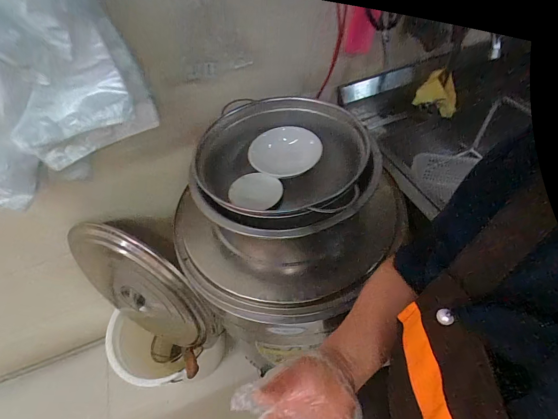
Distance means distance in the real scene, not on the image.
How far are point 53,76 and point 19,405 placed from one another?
4.756ft

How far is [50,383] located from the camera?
1.24 metres

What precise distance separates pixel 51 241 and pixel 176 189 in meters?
0.43

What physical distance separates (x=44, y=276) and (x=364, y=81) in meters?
1.25

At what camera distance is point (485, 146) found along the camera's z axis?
105.9 centimetres

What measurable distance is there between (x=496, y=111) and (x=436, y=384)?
1091 mm

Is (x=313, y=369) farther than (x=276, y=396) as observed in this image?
Yes

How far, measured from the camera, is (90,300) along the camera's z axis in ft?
3.84

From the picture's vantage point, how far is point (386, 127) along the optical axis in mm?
925

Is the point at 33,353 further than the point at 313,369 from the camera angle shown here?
Yes

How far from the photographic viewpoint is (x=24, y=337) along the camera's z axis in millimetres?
1214

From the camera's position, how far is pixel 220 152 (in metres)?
0.68

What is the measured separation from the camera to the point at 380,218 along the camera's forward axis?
60.8 centimetres

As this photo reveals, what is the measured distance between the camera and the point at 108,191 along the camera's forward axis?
880 millimetres

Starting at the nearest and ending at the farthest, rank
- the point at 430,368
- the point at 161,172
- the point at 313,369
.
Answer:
the point at 430,368
the point at 313,369
the point at 161,172

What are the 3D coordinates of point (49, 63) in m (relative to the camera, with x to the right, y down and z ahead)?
(-0.373, -0.236, 0.474)

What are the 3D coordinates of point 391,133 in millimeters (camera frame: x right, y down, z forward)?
(344, -233, 898)

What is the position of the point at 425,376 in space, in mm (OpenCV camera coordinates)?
(120, 136, 239)

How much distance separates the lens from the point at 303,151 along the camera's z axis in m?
0.76

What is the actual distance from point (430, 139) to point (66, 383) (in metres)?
1.72

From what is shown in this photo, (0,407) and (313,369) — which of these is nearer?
(313,369)

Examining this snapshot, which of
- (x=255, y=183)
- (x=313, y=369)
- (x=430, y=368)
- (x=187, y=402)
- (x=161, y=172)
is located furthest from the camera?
(x=187, y=402)

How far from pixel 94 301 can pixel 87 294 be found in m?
0.06
